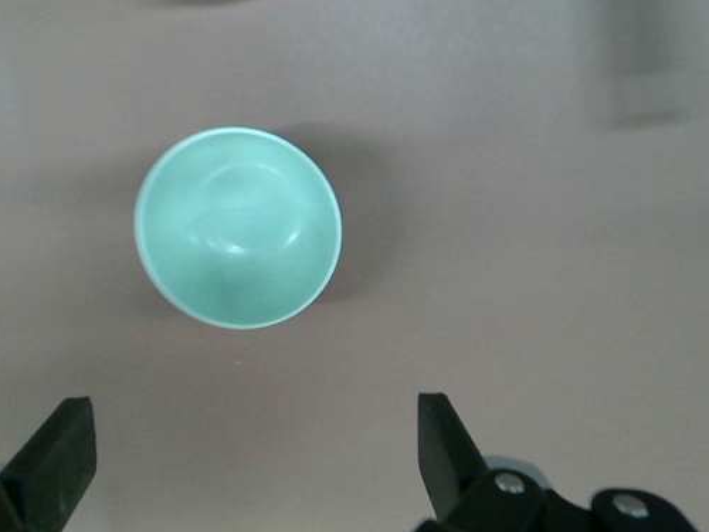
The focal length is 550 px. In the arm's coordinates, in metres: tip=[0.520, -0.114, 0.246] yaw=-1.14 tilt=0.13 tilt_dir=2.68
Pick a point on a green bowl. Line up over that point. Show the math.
Green bowl: at (237, 213)
Where the gripper would land: (307, 223)
Error right in the image ≈ -0.052 m
Error up in the image ≈ 0.006 m
Image right, in the arm's axes = (cos(yaw), sin(yaw)) = (cos(-1.14), sin(-1.14)) = (0.418, -0.909)
Image up, in the arm's axes = (-sin(yaw), cos(yaw)) = (0.909, 0.418)
Move = error right × image right + error up × image up = -0.052 × (0.418, -0.909) + 0.006 × (0.909, 0.418) = (-0.016, 0.050) m
New position = tip + move = (0.520, -0.114) + (-0.016, 0.050) = (0.504, -0.064) m
Length of the move = √((-0.016)² + 0.050²) = 0.052 m
Lined up before the move (within 0.02 m)? 0.052 ≥ 0.02, so no
